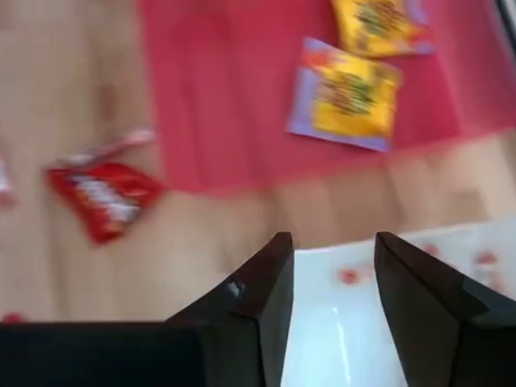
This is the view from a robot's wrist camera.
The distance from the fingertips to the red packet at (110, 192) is 21.6 cm.
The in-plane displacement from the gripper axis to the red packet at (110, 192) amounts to 15.8 cm left and 3.5 cm down.
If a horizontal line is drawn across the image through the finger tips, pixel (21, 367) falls below it.
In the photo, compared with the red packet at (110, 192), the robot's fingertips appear lower.
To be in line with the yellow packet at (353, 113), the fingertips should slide 2.4 cm right.
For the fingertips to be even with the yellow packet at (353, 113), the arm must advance 19.8 cm.
